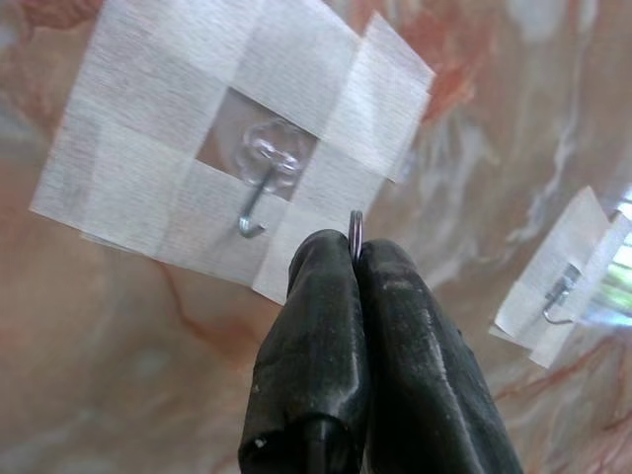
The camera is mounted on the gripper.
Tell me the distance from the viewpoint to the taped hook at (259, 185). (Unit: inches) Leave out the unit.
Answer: 4.9
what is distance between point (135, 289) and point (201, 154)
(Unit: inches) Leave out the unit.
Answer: 1.8
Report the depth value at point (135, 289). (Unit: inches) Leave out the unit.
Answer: 4.7
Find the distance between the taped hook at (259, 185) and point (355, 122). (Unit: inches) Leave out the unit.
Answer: 1.5
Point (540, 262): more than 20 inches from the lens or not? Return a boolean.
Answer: False
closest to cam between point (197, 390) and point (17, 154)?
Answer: point (17, 154)
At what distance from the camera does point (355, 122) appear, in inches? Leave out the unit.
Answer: 5.3
